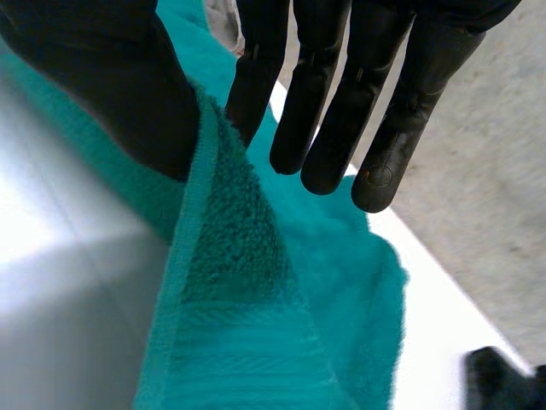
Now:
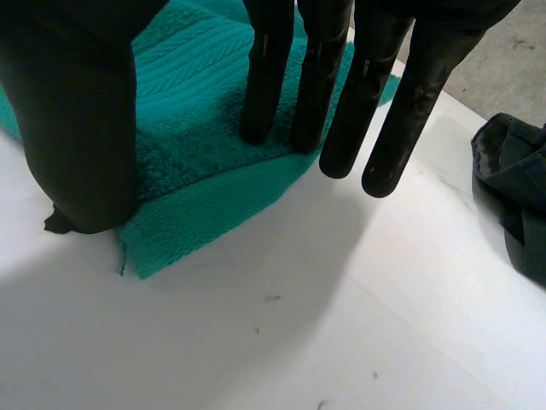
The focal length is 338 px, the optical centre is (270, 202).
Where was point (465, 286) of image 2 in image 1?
out of view
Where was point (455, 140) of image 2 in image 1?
[448, 359]
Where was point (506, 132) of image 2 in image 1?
[499, 379]
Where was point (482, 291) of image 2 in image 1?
out of view
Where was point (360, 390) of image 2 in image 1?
out of view
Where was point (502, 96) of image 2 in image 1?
[493, 290]
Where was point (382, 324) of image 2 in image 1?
out of view
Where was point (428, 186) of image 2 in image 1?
out of view
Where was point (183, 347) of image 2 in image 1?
out of view
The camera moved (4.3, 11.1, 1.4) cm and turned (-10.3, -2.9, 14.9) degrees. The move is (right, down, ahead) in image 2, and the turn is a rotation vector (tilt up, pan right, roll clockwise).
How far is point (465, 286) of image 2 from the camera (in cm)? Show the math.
In image 1: out of view, so can't triangulate
Depth ≈ 16.5 cm
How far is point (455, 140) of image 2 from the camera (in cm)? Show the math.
In image 1: (448, 359)
Lens distortion: small
Corrected for the turn = (448, 359) rotated by (10.3, 2.9, -14.9) degrees = (487, 244)
Disparity in y = 244 − 140 = 104 px
Pixels from centre = 244 − 202 = 42 px
Depth = (focal length × move down − pixels from centre × move ahead) ÷ disparity = (338 × 11.1 − 42 × 1.4) ÷ 104 = (3751.8 − 58.8) ÷ 104 = 3693 ÷ 104 = 35.5 cm
